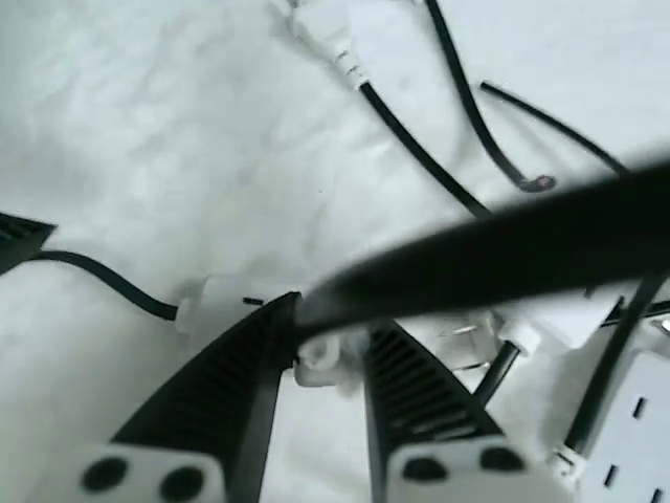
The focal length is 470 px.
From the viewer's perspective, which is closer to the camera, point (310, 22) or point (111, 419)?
point (111, 419)

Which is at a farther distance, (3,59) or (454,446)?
(3,59)

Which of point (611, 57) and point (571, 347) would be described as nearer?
point (571, 347)

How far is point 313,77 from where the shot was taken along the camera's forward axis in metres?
0.19

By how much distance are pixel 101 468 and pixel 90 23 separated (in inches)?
7.27

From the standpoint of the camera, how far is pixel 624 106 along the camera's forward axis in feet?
0.64

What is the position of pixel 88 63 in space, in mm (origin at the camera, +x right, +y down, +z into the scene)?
(-101, -74, 186)

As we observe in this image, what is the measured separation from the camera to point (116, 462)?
74 mm

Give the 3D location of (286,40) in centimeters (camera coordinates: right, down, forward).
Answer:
(-2.4, -8.7, 19.4)

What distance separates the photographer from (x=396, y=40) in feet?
0.65

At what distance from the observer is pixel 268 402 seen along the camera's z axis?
108 millimetres

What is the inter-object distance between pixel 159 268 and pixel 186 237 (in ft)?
0.05

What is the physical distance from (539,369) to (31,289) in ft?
0.58

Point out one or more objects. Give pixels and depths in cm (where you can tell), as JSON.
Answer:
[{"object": "thick dark cable", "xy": [503, 252]}, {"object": "white two-prong plug", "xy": [225, 305], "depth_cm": 15.0}, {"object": "outlet socket", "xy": [639, 419], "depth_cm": 14.0}]

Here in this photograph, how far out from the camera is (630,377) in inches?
5.64

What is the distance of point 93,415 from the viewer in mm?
153

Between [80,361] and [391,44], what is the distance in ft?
0.55

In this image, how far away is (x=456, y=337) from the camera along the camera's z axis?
0.545ft
